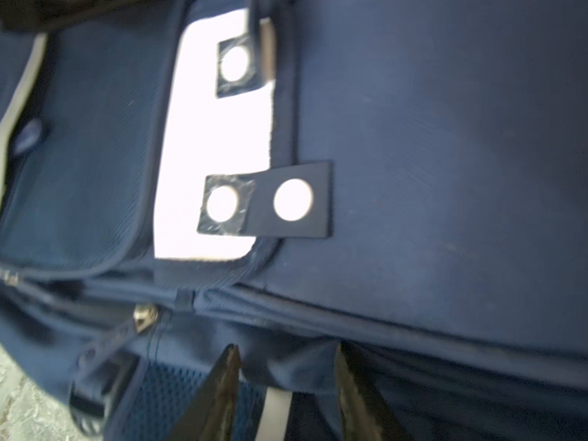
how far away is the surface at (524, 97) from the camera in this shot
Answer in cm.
7.5 centimetres

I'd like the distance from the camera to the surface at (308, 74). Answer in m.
0.097 metres

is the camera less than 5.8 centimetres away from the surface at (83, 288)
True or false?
False

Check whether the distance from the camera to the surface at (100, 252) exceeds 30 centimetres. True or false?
False

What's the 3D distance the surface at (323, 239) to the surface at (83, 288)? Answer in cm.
12.1 centimetres

